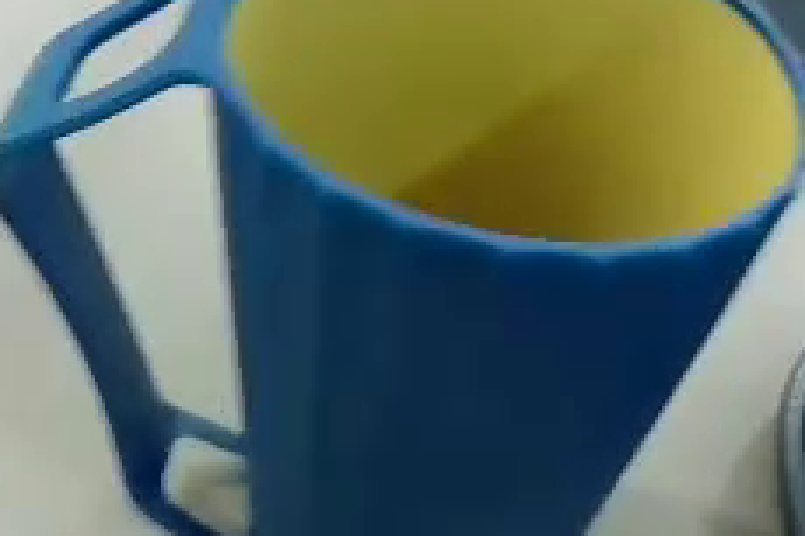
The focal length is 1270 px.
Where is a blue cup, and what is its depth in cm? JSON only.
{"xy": [512, 131], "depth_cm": 20.5}
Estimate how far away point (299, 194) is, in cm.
13.5
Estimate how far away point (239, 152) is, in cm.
14.2
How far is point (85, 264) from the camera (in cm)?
18.4
